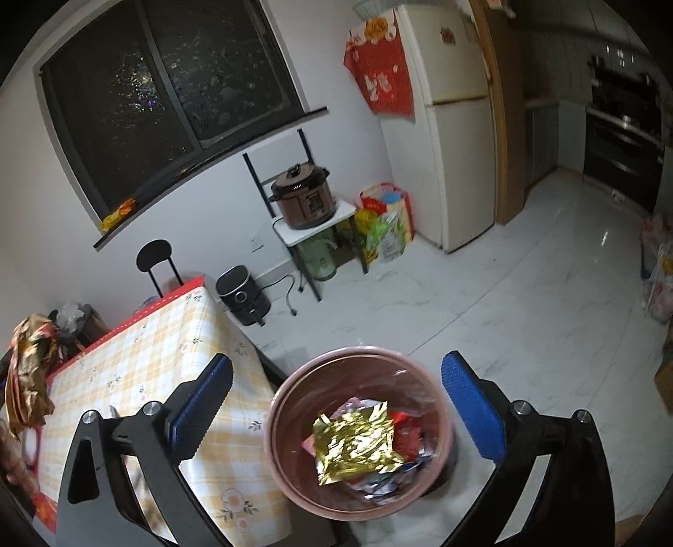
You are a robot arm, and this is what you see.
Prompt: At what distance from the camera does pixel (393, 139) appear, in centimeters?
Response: about 128.1 centimeters

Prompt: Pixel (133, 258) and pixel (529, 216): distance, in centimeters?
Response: about 263.2 centimeters

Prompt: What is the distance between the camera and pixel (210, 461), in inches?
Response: about 10.0 inches

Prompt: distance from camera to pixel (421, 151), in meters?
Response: about 1.130 meters

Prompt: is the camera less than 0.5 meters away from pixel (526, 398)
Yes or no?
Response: no

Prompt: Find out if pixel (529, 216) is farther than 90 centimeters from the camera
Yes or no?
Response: yes

